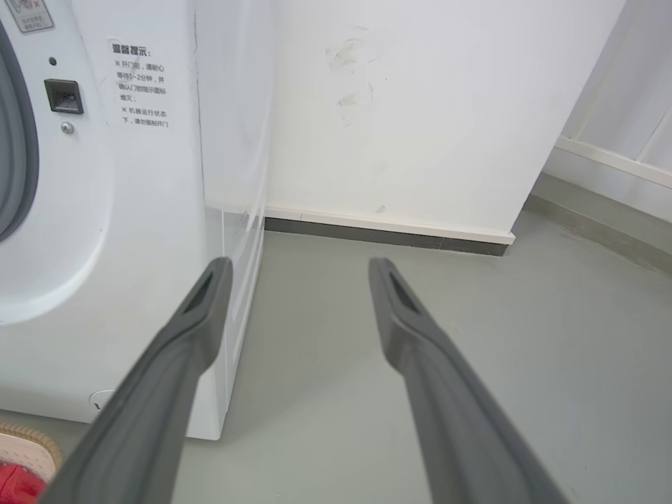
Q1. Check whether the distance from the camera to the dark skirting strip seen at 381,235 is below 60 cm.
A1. no

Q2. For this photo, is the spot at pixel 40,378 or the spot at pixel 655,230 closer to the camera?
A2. the spot at pixel 40,378

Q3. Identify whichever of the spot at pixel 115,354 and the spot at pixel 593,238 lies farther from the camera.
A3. the spot at pixel 593,238

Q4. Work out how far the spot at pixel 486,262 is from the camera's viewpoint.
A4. 100.4 cm

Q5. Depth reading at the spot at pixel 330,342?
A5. 69.4 cm

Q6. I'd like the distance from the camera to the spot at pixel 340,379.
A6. 63.1 cm

